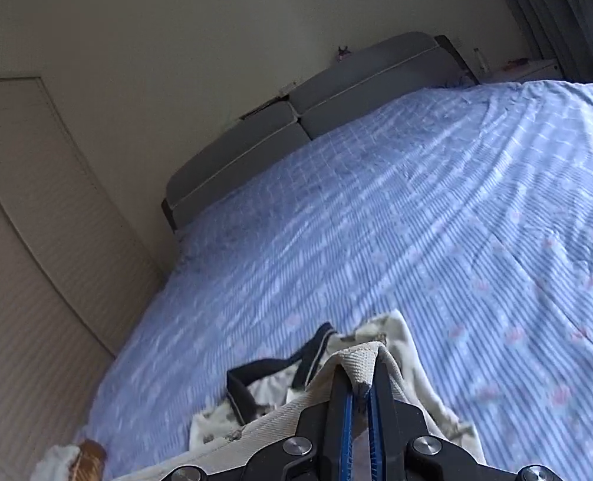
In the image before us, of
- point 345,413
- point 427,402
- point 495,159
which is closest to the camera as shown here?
point 345,413

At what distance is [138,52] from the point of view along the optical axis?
201.9 centimetres

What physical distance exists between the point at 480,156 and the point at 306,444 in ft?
2.44

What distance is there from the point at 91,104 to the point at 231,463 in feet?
8.78

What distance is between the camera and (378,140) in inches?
51.90

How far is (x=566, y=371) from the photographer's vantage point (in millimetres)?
226

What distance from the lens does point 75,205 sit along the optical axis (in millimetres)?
1978

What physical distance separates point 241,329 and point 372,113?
4.228ft

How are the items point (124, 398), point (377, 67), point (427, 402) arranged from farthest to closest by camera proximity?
1. point (377, 67)
2. point (124, 398)
3. point (427, 402)

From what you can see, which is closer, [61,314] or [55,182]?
[61,314]

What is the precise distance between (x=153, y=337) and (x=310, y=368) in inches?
27.06

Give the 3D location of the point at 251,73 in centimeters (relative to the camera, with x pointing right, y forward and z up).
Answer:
(-30.3, 206.1, 102.1)

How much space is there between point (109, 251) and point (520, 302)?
2284mm

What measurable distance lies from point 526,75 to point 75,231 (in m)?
2.78

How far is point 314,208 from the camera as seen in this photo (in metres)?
0.98

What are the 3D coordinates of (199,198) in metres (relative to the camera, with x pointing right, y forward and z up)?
(-0.549, 1.992, 0.239)

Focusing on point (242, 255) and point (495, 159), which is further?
point (242, 255)

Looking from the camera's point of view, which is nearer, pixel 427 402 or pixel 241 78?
pixel 427 402

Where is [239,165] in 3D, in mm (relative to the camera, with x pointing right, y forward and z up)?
(-318, 1934, 406)

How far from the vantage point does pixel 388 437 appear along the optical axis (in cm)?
7.3

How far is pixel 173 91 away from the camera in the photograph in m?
2.10

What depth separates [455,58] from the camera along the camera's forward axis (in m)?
1.67

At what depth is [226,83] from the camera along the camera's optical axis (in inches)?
82.19
